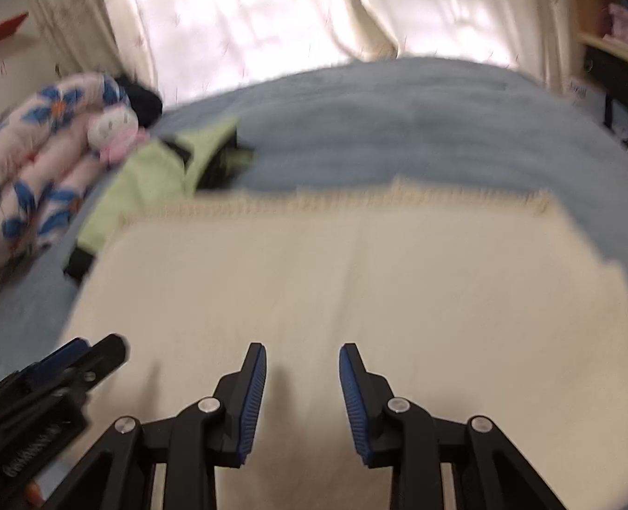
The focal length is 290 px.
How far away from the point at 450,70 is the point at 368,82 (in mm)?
273

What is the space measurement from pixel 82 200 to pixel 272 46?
2.826 ft

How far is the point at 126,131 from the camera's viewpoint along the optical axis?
0.639 meters

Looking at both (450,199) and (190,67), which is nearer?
(450,199)

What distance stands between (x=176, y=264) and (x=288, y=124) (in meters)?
0.350

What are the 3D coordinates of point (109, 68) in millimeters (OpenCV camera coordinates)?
(-920, -896, 839)

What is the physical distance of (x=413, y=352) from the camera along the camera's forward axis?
15.3 centimetres

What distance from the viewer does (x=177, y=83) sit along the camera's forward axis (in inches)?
36.46

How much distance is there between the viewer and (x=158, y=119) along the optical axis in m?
0.922

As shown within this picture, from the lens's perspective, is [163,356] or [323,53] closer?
[163,356]

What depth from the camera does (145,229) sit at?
283 mm

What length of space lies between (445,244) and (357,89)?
498 millimetres

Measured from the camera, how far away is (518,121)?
369mm

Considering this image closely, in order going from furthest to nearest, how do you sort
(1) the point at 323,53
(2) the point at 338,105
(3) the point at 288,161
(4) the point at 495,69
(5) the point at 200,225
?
(1) the point at 323,53, (4) the point at 495,69, (2) the point at 338,105, (3) the point at 288,161, (5) the point at 200,225

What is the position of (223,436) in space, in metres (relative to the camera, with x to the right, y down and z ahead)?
(-0.025, 0.050, 0.064)

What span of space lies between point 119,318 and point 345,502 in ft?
0.818

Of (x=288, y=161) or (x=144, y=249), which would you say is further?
(x=288, y=161)

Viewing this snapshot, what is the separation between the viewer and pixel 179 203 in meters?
0.299

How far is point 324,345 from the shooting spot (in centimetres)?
16.7

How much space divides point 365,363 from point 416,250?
3.96 inches

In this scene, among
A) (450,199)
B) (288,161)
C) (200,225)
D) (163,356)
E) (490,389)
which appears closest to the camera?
(490,389)

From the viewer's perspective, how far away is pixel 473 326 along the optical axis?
16.3 centimetres

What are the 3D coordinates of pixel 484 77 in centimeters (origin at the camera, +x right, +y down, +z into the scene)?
(46.3, -48.8, 55.4)
